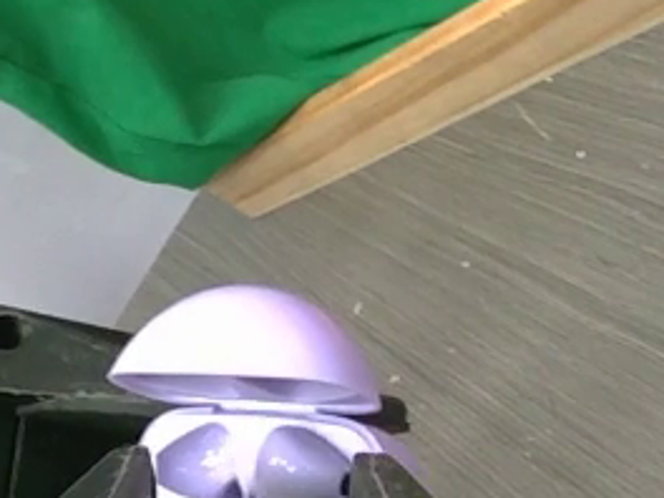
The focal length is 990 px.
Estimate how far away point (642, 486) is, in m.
0.367
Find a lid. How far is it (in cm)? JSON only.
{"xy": [222, 345], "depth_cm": 15.3}
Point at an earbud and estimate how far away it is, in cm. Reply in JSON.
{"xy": [303, 471], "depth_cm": 15.3}
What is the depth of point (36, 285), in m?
0.747
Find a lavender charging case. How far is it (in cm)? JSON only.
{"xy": [267, 381], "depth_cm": 15.4}
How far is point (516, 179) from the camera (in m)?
0.475
